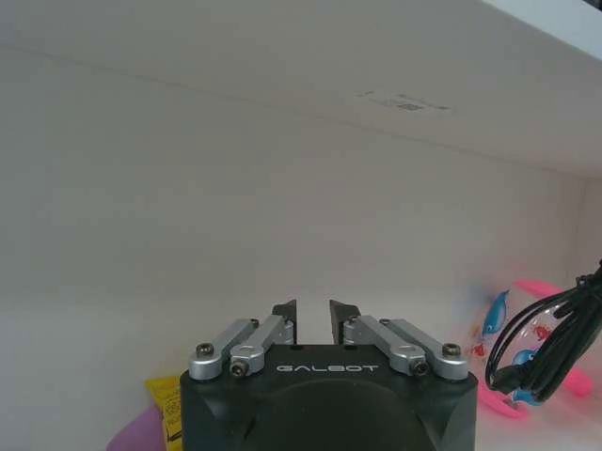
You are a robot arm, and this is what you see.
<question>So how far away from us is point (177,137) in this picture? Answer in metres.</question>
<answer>0.334 metres</answer>
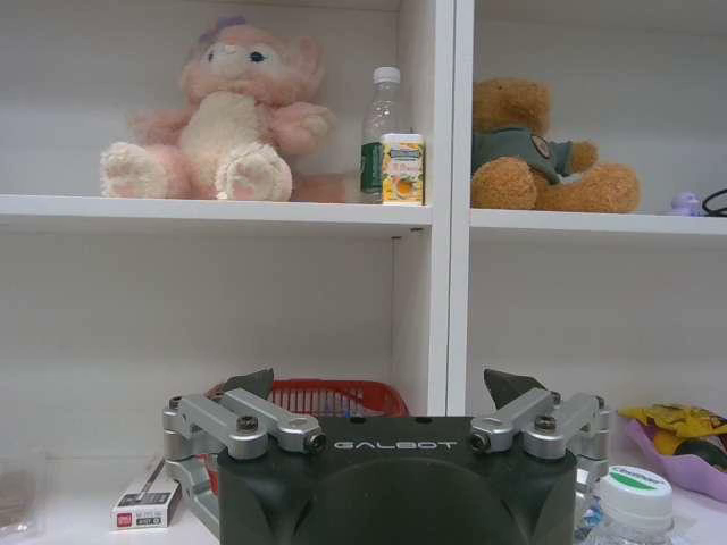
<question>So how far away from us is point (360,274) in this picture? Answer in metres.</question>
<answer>0.665 metres</answer>
